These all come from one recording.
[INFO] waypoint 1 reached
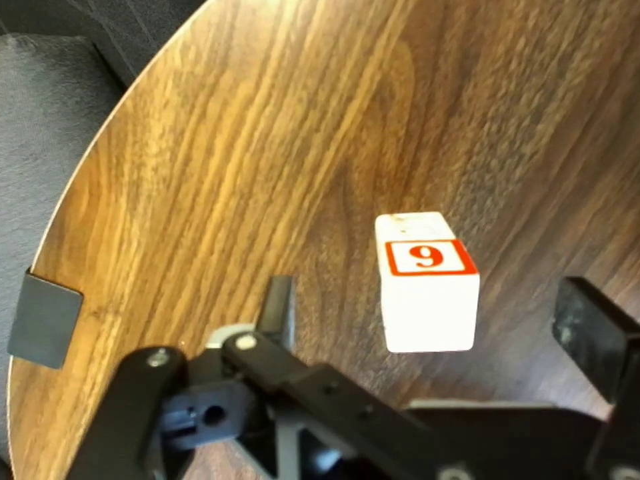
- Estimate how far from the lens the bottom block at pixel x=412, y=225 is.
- roughly 7.9in
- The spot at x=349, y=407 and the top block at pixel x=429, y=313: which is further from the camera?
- the top block at pixel x=429, y=313
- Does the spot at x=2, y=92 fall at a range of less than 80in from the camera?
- yes
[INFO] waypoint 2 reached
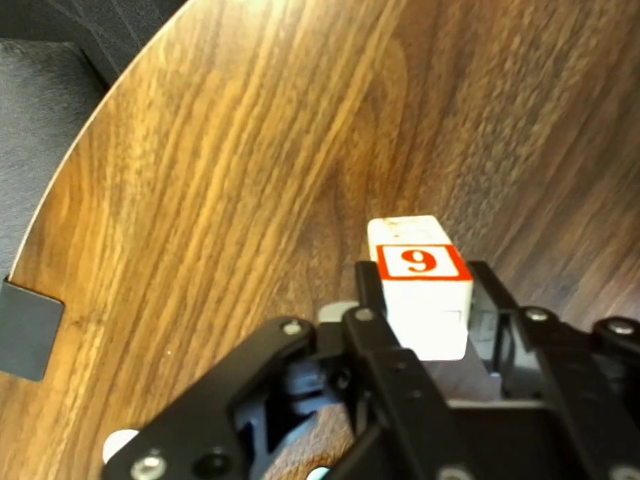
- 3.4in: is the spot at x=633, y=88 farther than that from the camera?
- yes
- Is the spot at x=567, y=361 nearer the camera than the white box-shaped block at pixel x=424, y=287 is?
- yes
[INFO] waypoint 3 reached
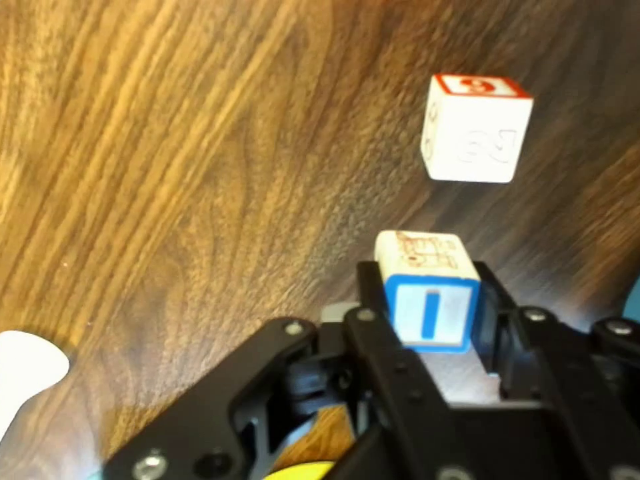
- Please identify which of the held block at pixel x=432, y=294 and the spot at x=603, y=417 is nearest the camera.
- the spot at x=603, y=417
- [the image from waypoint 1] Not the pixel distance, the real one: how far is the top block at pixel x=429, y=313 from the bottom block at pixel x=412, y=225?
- roughly 1.8in
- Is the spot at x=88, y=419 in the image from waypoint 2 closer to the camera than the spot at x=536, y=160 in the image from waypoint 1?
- no
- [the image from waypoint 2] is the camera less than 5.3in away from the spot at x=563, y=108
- no
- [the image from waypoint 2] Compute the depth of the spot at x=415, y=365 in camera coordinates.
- roughly 3.9in
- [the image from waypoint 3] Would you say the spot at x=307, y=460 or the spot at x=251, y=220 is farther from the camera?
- the spot at x=307, y=460
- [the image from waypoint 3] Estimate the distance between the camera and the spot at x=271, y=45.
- roughly 7.2in
